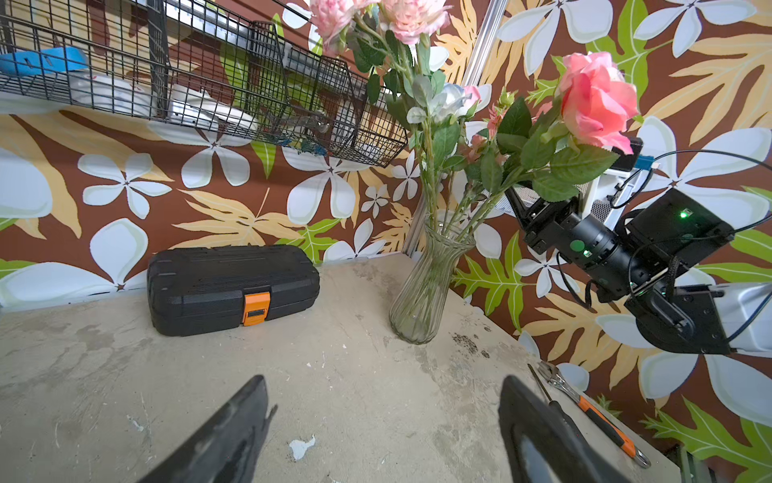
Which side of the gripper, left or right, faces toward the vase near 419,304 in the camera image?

Right

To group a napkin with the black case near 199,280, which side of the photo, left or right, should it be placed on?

Left

